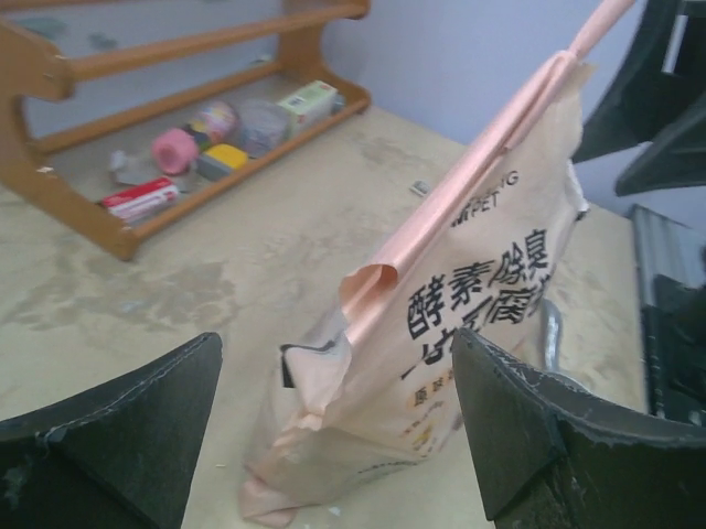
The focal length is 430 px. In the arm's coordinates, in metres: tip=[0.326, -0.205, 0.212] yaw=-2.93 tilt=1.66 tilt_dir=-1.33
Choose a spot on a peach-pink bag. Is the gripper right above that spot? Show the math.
Peach-pink bag: at (361, 405)
Spot straight below the gripper: (296, 469)
Offset right in the picture: about 0.020 m
Offset up in the picture: about 0.001 m
Picture right, in the arm's axes = (cos(yaw), sin(yaw)) = (cos(-2.93), sin(-2.93)) = (-0.978, -0.210)
Picture up, in the arm's axes = (-sin(yaw), cos(yaw)) = (0.210, -0.978)
Move = offset right * picture right + offset up * picture up = 0.020 * (-0.978, -0.210) + 0.001 * (0.210, -0.978) = (-0.019, -0.005) m
Goal = tip + move = (0.326, -0.205) + (-0.019, -0.005) = (0.307, -0.210) m
Length of the move = sqrt((-0.019)^2 + (-0.005)^2) = 0.01965 m
Lined up (within 0.02 m)? 0.01965 < 0.02, so yes
